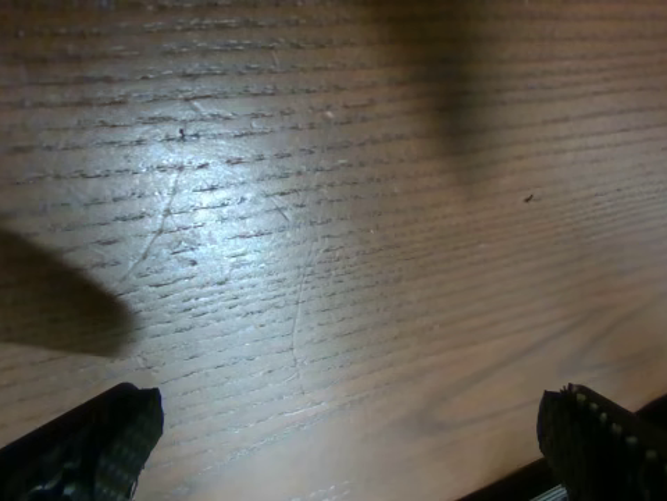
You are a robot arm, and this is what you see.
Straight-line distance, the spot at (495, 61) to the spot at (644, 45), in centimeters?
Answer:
4.4 centimeters.
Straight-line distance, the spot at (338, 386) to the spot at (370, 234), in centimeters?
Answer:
6.3 centimeters.
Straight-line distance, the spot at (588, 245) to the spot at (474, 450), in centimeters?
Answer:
15.5 centimeters.
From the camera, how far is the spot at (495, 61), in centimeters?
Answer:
9.0 centimeters.
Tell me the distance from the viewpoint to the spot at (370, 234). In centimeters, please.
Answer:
10.8 centimeters.
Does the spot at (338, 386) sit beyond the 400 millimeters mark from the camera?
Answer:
No.
